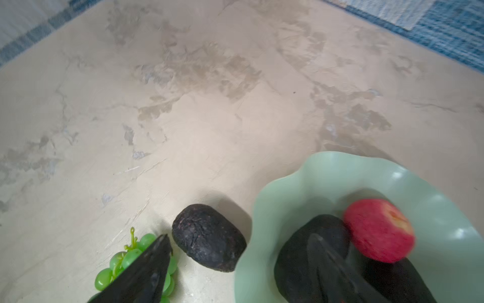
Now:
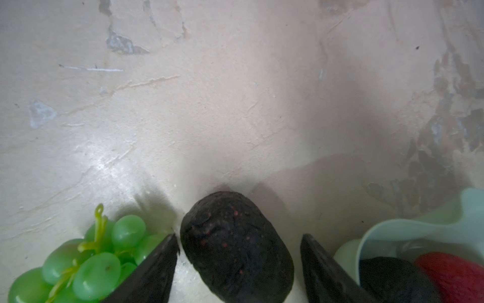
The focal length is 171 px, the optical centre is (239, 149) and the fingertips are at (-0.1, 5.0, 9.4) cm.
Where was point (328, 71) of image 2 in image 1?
[244, 125]
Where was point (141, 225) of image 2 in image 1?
[153, 236]
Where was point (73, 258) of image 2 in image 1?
[122, 254]
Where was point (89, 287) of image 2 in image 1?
[129, 262]
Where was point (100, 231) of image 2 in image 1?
[133, 241]
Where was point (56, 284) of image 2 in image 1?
[115, 267]
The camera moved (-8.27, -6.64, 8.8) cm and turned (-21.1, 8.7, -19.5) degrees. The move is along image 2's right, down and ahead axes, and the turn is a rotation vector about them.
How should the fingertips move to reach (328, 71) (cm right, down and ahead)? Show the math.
Match in image 1: (244, 125)
Lens distortion: small
With the camera's turn undone = (244, 125) rotated by (21.1, -8.7, 19.5) degrees = (238, 54)
Parallax in x = 238 - 328 = -90 px
Pixels from centre = 238 - 239 = -1 px
Depth = (focal length × move right - pixels from centre × move ahead) / parallax = (171 × (-8.27) - (-1) × 8.8) / (-90) = (-1414.17 - (-8.8)) / (-90) = -1405.37 / (-90) = 15.6 cm
Right of the camera ≈ 8.2 cm
Down from the camera ≈ -6.7 cm
From the fingertips = (right, down, depth) - fingertips = (8.2, -6.7, 15.6) - (-0.1, 5.0, 9.4) = (8.3, -11.7, 6.2) cm
Would closing now pinch that exact spot? no
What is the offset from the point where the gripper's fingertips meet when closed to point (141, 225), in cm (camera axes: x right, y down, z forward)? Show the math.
Match in image 1: (153, 236)
Lens distortion: small
With the camera's turn undone = (153, 236) rotated by (21.1, -8.7, 19.5) degrees = (112, 135)
Parallax in y = 135 - 225 = -90 px
Pixels from centre = 135 - 149 = -14 px
Depth = (focal length × move down - pixels from centre × move ahead) / parallax = (171 × (-6.64) - (-14) × 8.8) / (-90) = (-1135.44 - (-123.2)) / (-90) = -1012.24 / (-90) = 11.2 cm
Right of the camera ≈ -6.4 cm
Down from the camera ≈ 4.7 cm
From the fingertips = (right, down, depth) - fingertips = (-6.4, 4.7, 11.2) - (-0.1, 5.0, 9.4) = (-6.3, -0.3, 1.8) cm
Would closing now pinch that exact spot? no
